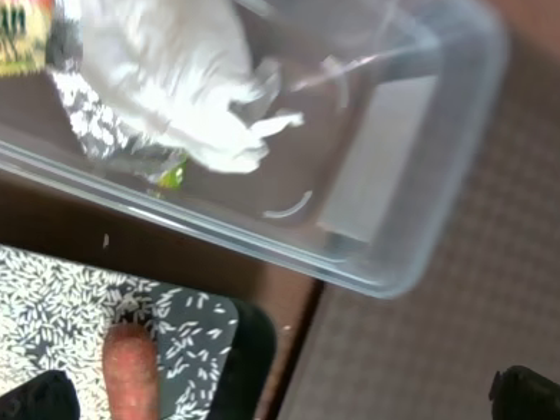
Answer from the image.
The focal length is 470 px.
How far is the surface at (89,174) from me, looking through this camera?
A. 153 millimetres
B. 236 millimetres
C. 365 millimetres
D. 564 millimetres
B

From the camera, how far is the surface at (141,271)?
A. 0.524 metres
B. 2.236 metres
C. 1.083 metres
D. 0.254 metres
D

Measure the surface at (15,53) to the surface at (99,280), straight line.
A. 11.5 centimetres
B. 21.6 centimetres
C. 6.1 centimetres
A

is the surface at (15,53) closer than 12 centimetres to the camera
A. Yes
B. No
B

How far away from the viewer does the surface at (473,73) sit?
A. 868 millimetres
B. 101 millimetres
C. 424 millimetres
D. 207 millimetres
D

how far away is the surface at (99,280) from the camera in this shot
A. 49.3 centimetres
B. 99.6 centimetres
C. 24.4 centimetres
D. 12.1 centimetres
C

